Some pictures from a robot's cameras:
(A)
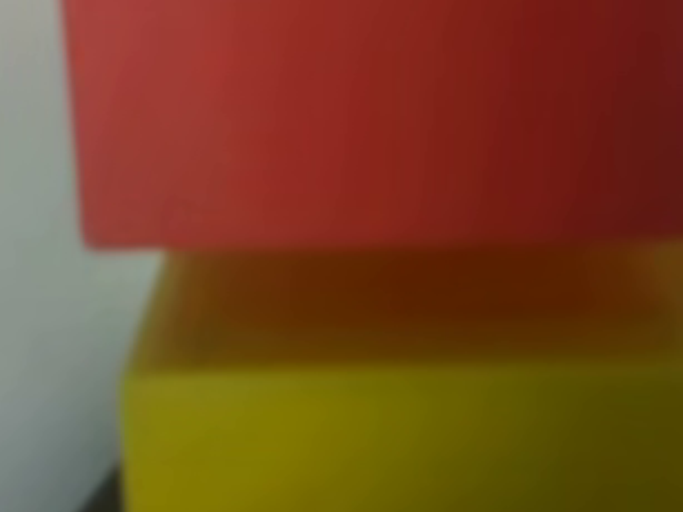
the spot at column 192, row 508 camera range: 3.8 inches
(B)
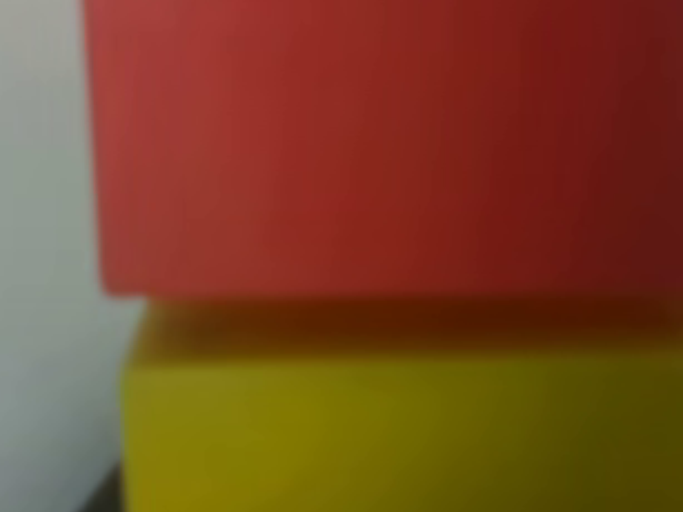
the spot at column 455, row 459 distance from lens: 3.8 inches
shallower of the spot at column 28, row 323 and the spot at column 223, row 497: The spot at column 223, row 497
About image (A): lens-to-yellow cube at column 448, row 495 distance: 3.8 inches
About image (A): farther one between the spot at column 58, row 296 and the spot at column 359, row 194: The spot at column 58, row 296
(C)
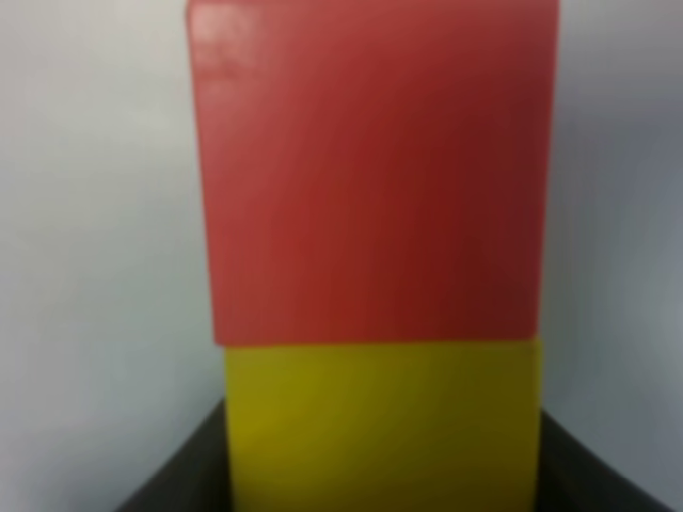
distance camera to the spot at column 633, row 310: 5.3 inches
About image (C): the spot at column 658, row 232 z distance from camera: 5.1 inches
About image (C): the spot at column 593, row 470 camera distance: 4.0 inches
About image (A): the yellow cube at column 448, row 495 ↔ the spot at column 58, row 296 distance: 1.9 inches
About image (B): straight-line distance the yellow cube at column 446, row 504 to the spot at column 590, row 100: 1.2 inches
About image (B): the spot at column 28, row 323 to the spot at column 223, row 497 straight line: 1.6 inches
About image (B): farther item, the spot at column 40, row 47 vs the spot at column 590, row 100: The spot at column 40, row 47
